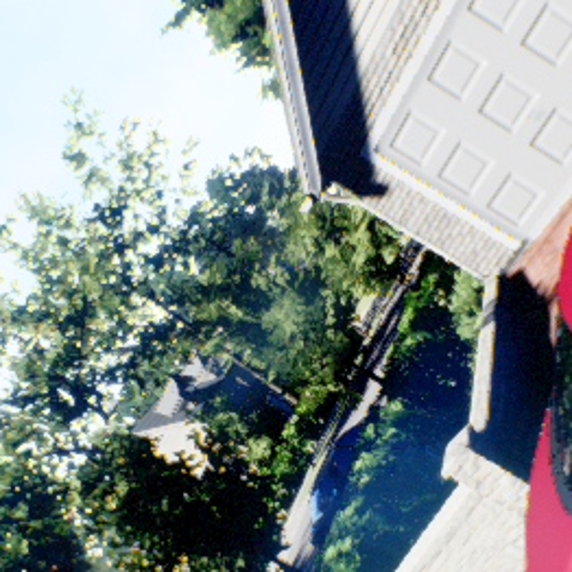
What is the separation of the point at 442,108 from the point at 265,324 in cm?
889

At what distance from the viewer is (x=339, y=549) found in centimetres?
961

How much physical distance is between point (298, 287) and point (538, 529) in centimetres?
1535

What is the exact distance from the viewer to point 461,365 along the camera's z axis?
660 inches

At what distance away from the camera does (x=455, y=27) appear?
1068 centimetres

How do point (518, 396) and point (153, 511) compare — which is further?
point (153, 511)

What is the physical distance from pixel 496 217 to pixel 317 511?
8646 mm

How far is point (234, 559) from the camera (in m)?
12.2

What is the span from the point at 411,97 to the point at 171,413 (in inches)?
2023

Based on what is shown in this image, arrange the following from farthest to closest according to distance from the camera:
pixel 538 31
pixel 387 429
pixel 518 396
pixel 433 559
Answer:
1. pixel 387 429
2. pixel 538 31
3. pixel 518 396
4. pixel 433 559

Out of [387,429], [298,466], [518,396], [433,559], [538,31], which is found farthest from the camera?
[298,466]

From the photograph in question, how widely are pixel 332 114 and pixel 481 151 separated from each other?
7.90ft

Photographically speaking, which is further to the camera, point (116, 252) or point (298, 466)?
point (116, 252)

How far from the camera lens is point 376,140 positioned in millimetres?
11532

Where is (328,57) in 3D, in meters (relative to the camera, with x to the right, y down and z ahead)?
(0.69, -3.39, 11.30)

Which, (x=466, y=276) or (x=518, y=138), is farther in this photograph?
(x=466, y=276)

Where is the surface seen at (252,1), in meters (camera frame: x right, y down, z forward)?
(-1.03, -9.38, 25.47)

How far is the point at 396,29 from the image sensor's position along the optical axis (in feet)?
35.7

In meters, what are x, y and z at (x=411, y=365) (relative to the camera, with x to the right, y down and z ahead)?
(3.00, 1.93, 16.28)

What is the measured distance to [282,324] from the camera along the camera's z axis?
19063mm

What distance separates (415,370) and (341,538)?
5.68m

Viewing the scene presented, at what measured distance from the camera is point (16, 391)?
98.4 ft

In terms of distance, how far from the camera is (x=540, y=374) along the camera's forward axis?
8.92m
